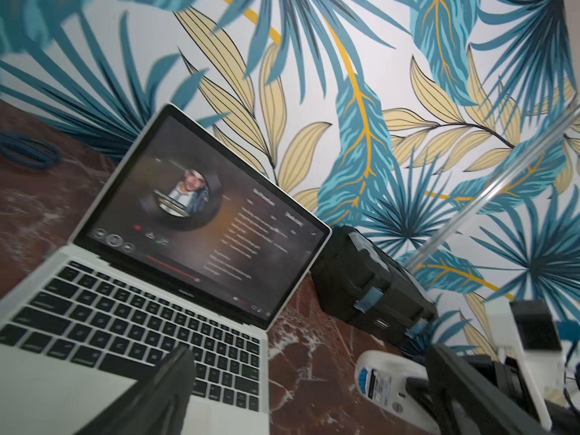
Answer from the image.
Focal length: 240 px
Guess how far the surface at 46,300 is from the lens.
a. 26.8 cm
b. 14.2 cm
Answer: a
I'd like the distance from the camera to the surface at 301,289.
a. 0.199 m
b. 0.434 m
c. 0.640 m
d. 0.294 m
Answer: c
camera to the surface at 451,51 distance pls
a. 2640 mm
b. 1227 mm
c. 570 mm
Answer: c
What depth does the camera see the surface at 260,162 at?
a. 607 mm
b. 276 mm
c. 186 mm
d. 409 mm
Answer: a
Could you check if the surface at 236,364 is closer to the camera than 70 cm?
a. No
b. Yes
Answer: b
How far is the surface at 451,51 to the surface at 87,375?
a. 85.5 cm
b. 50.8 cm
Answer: a
